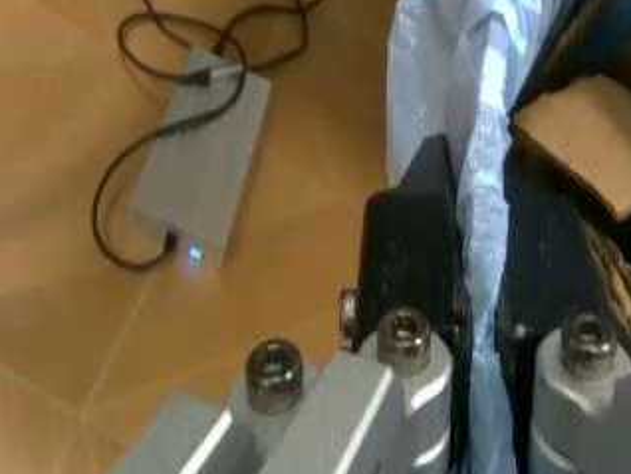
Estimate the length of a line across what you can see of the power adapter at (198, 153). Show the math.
Physical size ~ 13.1 cm
Opposite edges: (162, 139), (250, 174)
Apparent size = sqrt((250 - 162)**2 + (174 - 139)**2) = 95 px
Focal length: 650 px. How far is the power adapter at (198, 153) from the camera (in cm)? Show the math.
Distance from the camera = focal length * physical size / apparent size = 650 * 13.1 / 95 = 89.6 cm
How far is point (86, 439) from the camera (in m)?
0.76
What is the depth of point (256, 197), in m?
0.99
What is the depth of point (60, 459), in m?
0.74
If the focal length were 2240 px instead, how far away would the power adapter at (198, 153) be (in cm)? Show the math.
Distance from the camera = focal length * physical size / apparent size = 2240 * 13.1 / 95 = 308.9 cm
